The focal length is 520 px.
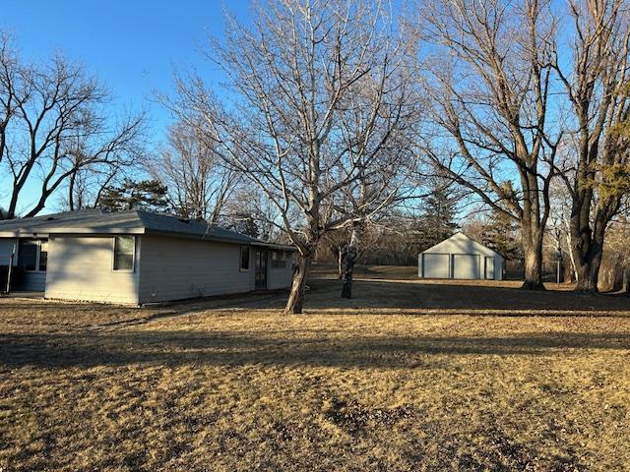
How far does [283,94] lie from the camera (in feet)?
36.8

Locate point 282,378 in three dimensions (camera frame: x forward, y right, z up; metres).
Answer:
(6.25, -0.40, -1.70)

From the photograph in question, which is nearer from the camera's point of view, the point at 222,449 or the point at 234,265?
the point at 222,449

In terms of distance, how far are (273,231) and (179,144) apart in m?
8.98

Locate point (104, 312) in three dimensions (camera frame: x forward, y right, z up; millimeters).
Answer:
(12789, -5152, -1870)

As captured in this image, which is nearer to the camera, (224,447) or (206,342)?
(224,447)

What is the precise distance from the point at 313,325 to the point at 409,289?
12639 millimetres

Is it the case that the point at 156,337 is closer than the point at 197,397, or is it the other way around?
the point at 197,397

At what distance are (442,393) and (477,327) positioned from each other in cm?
557

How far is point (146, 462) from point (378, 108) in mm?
8846

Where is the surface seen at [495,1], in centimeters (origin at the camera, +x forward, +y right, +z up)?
(1920, 665, 864)

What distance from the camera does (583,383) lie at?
627 centimetres

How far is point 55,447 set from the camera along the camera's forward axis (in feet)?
13.2

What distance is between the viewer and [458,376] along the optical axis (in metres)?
6.47

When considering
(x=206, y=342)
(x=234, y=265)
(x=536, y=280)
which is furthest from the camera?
(x=536, y=280)

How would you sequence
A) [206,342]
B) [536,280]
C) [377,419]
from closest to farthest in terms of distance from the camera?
[377,419] < [206,342] < [536,280]

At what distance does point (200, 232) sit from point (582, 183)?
1131 centimetres

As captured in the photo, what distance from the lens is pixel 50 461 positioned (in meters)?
3.76

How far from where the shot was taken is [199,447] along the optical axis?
4043 mm

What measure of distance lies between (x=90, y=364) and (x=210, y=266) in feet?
37.0

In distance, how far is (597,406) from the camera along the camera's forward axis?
5.29 meters

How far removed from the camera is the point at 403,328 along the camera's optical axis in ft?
34.4

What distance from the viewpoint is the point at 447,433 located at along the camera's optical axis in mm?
4449
